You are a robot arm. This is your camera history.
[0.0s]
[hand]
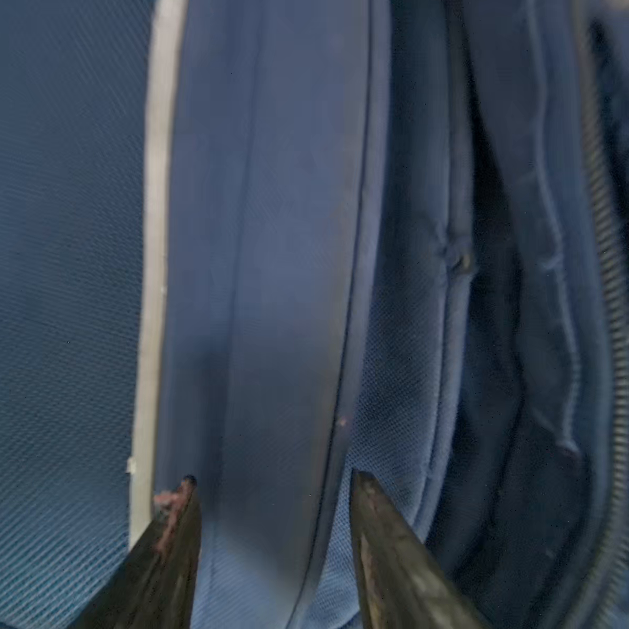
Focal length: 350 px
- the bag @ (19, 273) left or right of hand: Left.
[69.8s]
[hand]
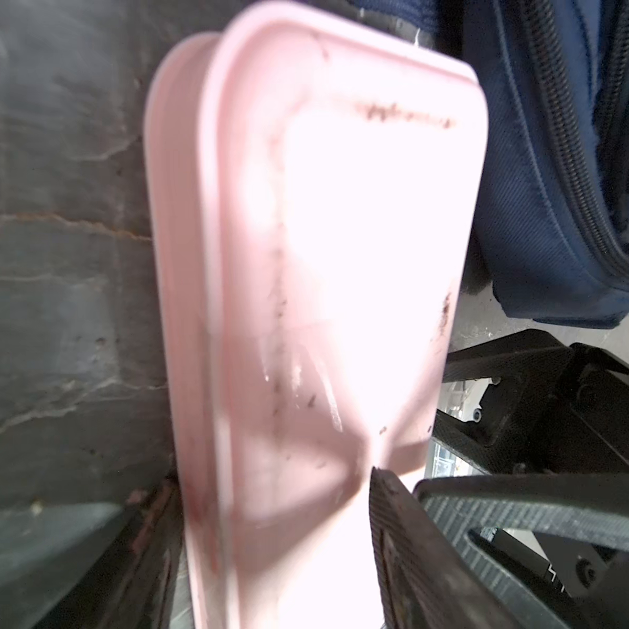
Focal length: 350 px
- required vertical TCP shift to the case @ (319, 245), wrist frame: Up 6.5 cm.
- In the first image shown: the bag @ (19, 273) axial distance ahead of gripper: 4.2 cm.
